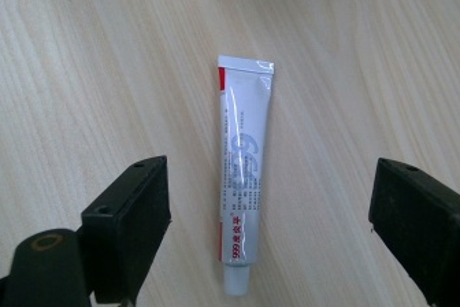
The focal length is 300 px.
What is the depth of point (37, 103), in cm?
16.7
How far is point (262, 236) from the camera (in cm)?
18.3
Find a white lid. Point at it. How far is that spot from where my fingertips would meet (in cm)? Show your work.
Where the fingertips would meet: pixel (264, 169), depth: about 11.2 cm
White lid: pixel (236, 272), depth: about 16.2 cm
Ahead = object depth - fingertip depth = 16.2 - 11.2 = 5.0 cm
Right of the fingertips: about -1.1 cm
Down from the fingertips: about 5.9 cm
Straight-line distance = sqrt(ahead^2 + right^2 + down^2) = sqrt(5.0^2 + (-1.1)^2 + 5.9^2) = 7.8 cm
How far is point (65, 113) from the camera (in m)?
0.169
